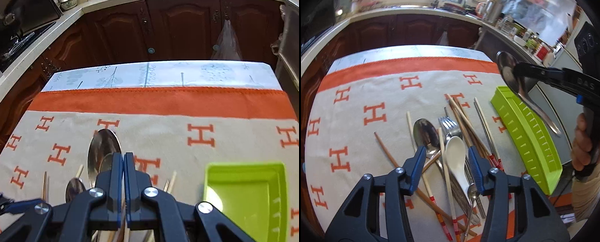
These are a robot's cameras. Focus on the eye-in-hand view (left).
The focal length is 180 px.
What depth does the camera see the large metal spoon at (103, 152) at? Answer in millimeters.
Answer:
140 millimetres
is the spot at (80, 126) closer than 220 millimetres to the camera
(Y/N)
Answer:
N
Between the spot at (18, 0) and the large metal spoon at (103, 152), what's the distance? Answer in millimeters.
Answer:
651 millimetres
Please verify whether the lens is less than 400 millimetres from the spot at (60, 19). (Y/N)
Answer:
N
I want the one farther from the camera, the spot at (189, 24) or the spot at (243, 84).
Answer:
The spot at (189, 24)
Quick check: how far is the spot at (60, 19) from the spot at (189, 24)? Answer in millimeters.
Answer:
648 millimetres
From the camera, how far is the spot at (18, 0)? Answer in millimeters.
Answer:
370 millimetres
